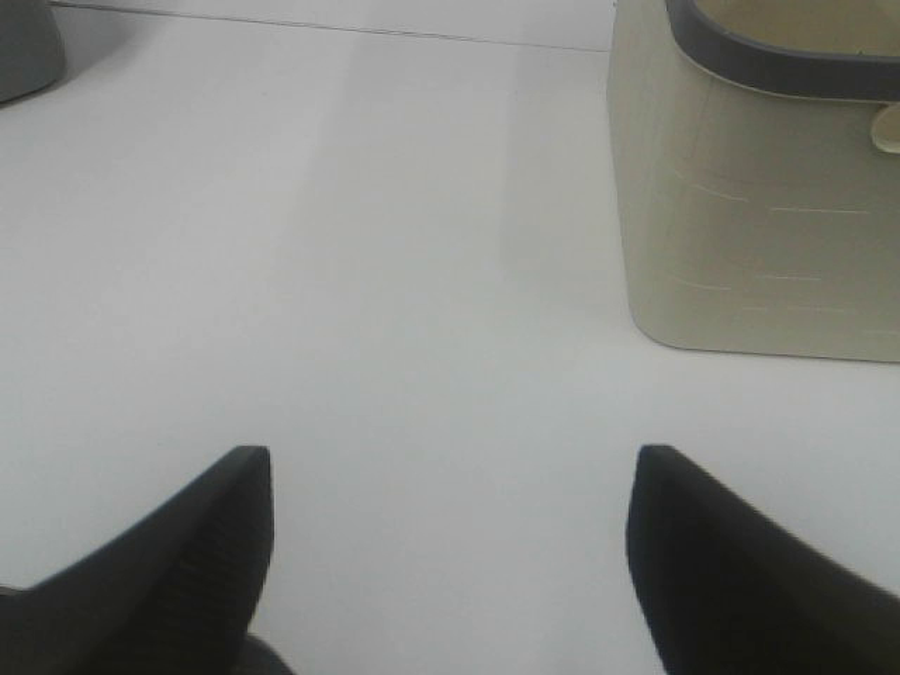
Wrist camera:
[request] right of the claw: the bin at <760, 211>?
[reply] yes
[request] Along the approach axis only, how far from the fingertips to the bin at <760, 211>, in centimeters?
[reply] 23.9 centimeters
